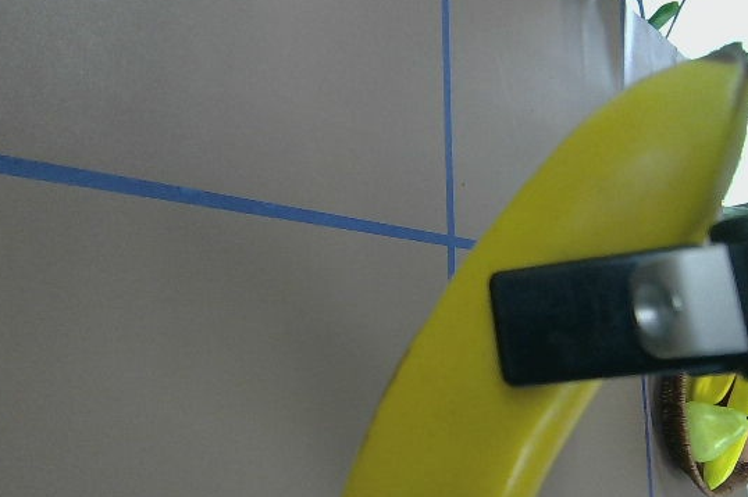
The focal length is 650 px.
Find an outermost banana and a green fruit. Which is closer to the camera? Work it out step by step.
Outermost banana: pixel (460, 447), depth ≈ 11.5 cm
Green fruit: pixel (716, 426), depth ≈ 83.4 cm
Depths: 11.5 < 83.4
Closer: outermost banana
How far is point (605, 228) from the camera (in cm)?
11.8
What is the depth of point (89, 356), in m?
0.351
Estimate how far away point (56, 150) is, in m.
0.350
